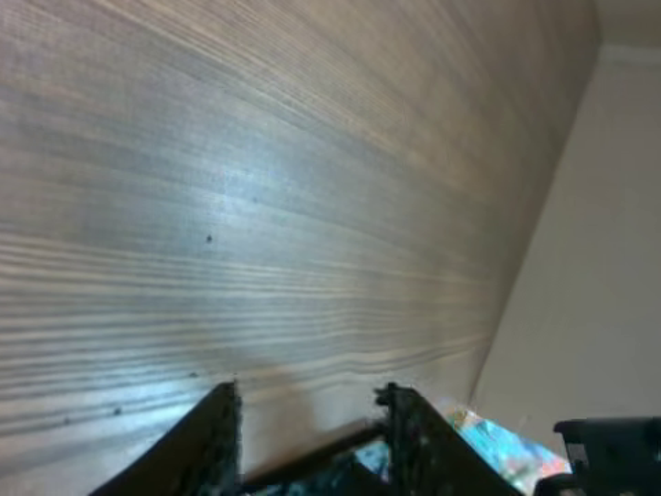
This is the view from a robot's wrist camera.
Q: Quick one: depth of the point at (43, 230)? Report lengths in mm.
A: Somewhere near 229 mm.
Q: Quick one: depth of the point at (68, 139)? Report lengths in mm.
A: Somewhere near 224 mm.
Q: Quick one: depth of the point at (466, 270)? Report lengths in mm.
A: Somewhere near 702 mm.
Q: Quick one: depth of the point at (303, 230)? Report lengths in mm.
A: Somewhere near 383 mm.
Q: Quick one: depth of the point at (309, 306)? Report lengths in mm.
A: Somewhere near 424 mm.
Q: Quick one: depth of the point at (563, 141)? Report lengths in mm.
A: Somewhere near 885 mm.
